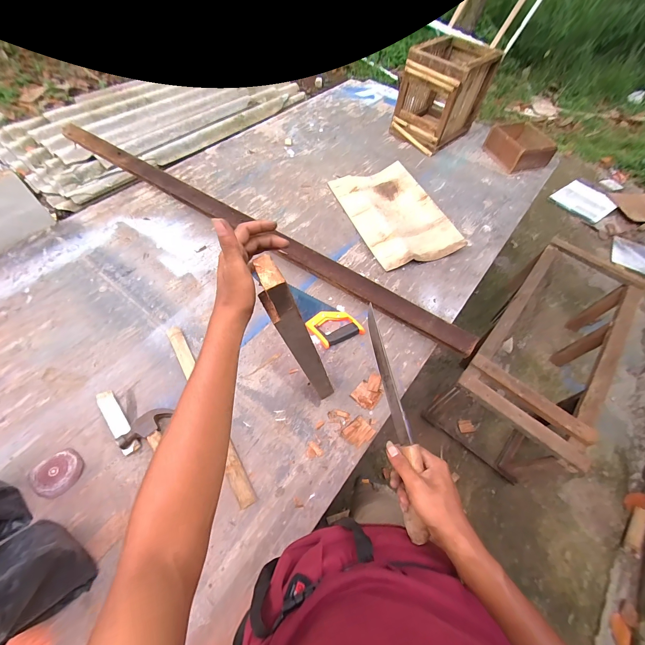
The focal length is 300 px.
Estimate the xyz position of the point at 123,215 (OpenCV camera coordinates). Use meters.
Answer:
(-0.692, -0.371, 1.044)

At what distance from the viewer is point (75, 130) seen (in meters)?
1.188

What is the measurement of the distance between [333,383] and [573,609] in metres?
1.332

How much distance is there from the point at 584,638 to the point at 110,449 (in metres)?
1.701

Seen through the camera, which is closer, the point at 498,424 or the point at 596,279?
the point at 498,424

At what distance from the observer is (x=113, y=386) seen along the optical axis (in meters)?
0.732

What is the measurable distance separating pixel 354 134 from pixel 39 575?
5.545ft

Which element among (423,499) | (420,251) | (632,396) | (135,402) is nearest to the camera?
(423,499)

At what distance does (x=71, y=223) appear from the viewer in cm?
101.6

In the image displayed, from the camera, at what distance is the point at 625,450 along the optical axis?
1.433m

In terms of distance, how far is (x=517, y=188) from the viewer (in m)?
1.261

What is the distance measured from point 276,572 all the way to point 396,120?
1657 mm

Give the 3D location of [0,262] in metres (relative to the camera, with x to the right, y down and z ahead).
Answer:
(-0.974, -0.182, 0.909)

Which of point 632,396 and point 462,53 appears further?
point 632,396

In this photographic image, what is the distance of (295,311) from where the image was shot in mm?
406

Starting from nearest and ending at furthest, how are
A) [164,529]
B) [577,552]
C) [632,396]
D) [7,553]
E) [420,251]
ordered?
[164,529] < [7,553] < [420,251] < [577,552] < [632,396]

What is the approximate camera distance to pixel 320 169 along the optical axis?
4.155ft

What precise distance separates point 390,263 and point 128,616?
36.51 inches

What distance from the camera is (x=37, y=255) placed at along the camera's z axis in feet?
3.037

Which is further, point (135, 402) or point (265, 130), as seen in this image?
point (265, 130)

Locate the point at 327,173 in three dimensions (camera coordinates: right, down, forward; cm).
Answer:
(2.1, -62.0, 125.1)

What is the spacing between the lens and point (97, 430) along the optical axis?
67.0 cm

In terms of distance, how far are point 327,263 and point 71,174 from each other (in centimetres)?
221.5
